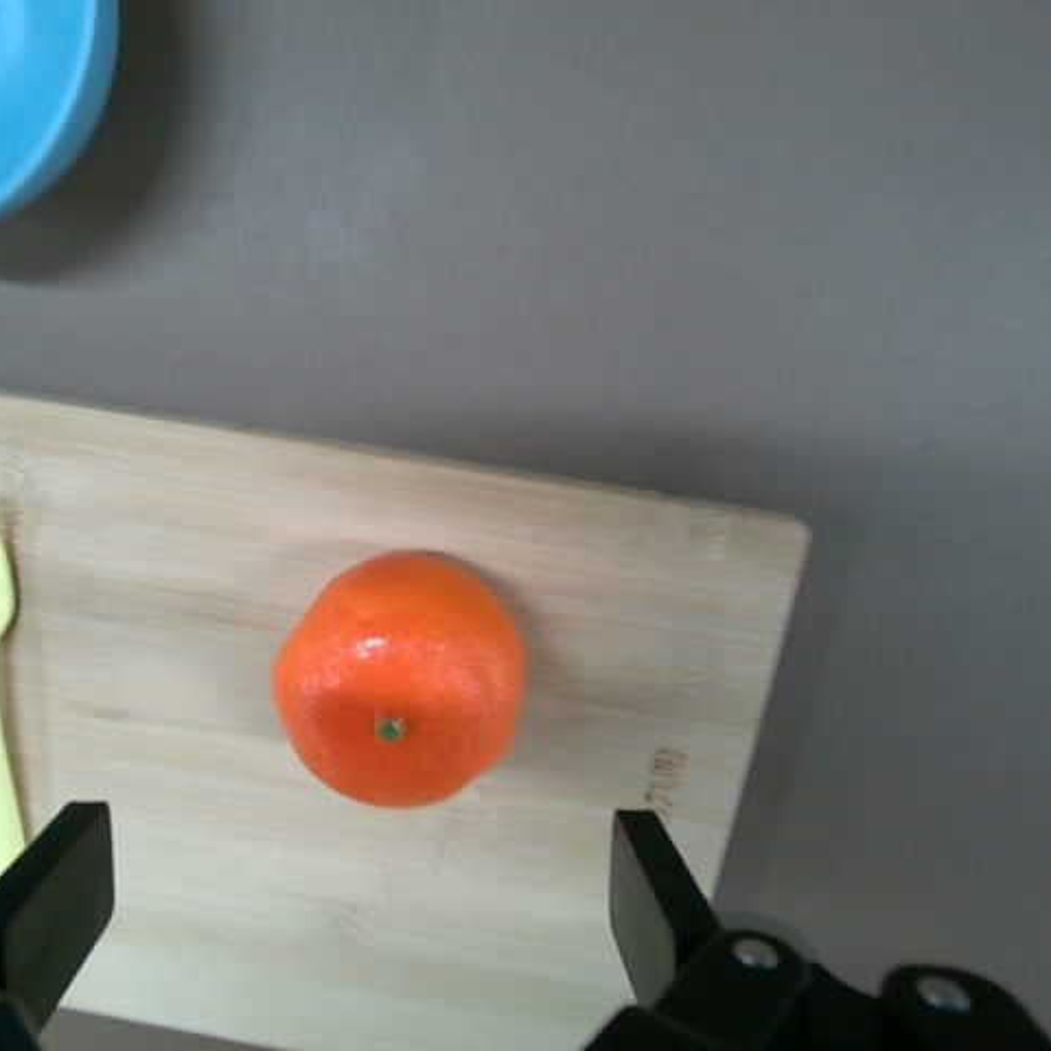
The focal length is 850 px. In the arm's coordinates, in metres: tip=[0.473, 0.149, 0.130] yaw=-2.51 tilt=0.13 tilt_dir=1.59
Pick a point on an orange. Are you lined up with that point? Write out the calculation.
Orange: at (399, 682)
Spot straight below the gripper: (399, 706)
Gap right in the image ≈ 0.000 m
Gap up in the image ≈ 0.007 m
Image right, in the arm's axes = (cos(yaw), sin(yaw)) = (cos(-2.51), sin(-2.51)) = (-0.807, -0.590)
Image up, in the arm's axes = (-sin(yaw), cos(yaw)) = (0.590, -0.807)
Move = gap right · image right + gap up · image up = 0.000 · (-0.807, -0.590) + 0.007 · (0.590, -0.807) = (0.004, -0.006) m
New position = tip + move = (0.473, 0.149) + (0.004, -0.006) = (0.477, 0.143) m
Length of the move = √(0.004² + (-0.006)²) = 0.007 m
Lined up (within 0.02 m)? 0.007 < 0.02, so yes
